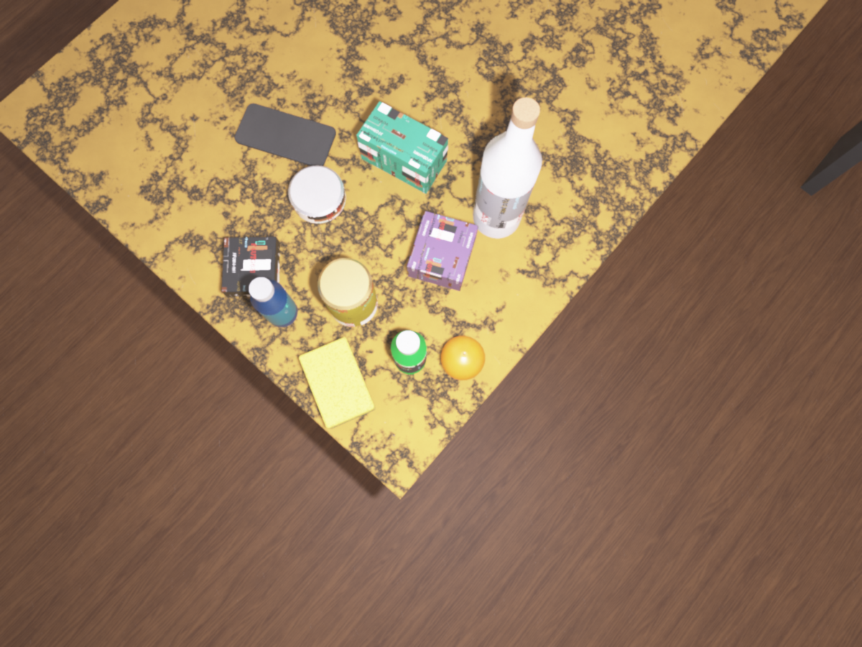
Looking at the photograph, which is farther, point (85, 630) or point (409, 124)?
point (85, 630)

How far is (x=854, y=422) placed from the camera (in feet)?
5.16

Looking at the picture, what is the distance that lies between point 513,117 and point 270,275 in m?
0.44

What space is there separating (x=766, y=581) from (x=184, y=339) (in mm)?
1530

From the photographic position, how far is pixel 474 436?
5.110ft

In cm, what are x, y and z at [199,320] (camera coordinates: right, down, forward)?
(-59.3, -0.6, 161.8)

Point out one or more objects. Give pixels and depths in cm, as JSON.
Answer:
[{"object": "bottle", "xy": [409, 351], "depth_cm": 82.1}]

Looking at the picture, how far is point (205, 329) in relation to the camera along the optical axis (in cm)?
161.3

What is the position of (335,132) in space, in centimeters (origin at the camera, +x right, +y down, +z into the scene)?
(-15.5, -30.8, 101.9)

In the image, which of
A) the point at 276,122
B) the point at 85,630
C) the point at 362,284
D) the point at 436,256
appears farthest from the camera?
the point at 85,630

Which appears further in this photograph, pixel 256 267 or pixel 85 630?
pixel 85 630

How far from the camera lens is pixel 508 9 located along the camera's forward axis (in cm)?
108.3

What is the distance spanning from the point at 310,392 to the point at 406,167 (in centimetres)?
36.5

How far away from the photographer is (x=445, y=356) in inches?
35.29

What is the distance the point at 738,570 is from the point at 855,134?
43.84 inches

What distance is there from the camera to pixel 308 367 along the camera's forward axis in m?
0.91

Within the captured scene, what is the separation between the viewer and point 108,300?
162.8cm

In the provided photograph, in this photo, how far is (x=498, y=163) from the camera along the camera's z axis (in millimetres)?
789
